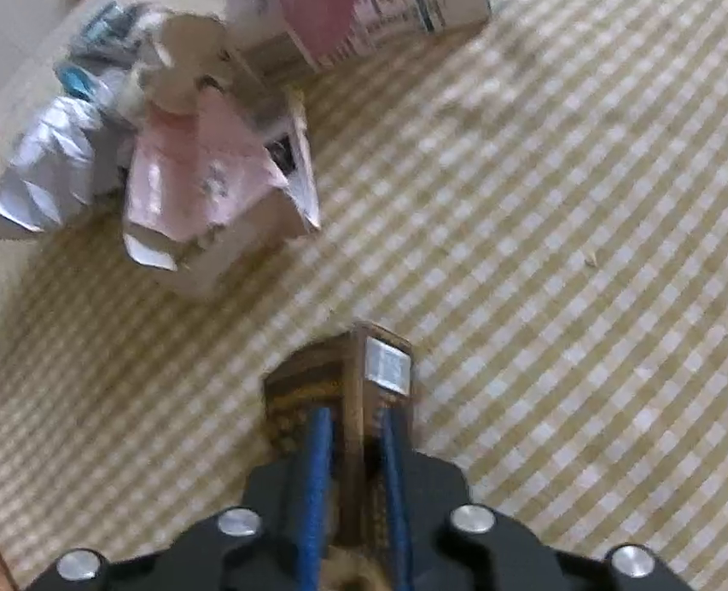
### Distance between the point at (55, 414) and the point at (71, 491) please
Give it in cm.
About 3.9cm

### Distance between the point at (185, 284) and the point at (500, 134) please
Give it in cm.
About 13.0cm

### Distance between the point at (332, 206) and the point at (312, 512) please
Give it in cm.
About 13.6cm

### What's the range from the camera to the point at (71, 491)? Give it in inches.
About 7.9in

